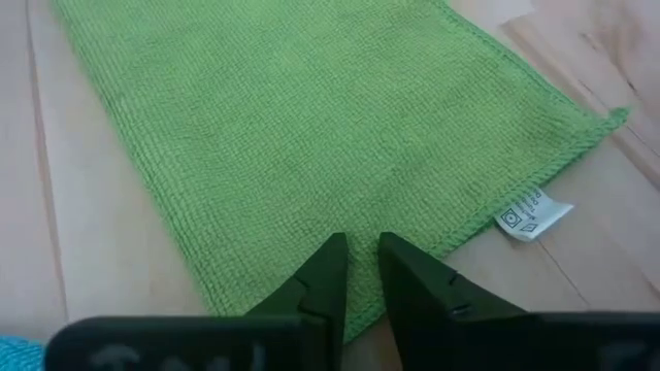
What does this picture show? A black two-fingered gripper is positioned over a green cloth lying on a light wooden surface.
the depth at the point at x=191, y=237? 4.5 in
how far away is the white care tag at x=532, y=217 from the camera in this shot 4.3 in
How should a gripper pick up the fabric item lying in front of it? Pinch a fold or edge of the fabric between the fingers, then lift it gently.
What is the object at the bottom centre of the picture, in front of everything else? It is a black robot-style gripper with two fingers.
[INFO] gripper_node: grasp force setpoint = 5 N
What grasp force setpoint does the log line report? 5 N
